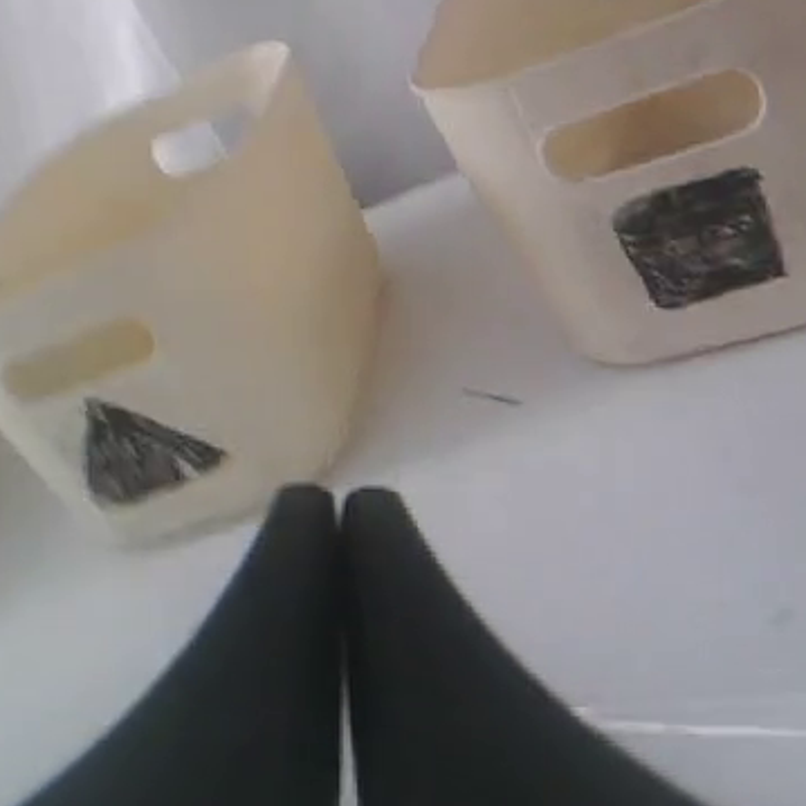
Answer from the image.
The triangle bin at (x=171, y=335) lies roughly 0.399 m from the fingertips.
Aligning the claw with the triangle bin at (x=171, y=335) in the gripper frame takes 0.067 m left and 0.132 m down.
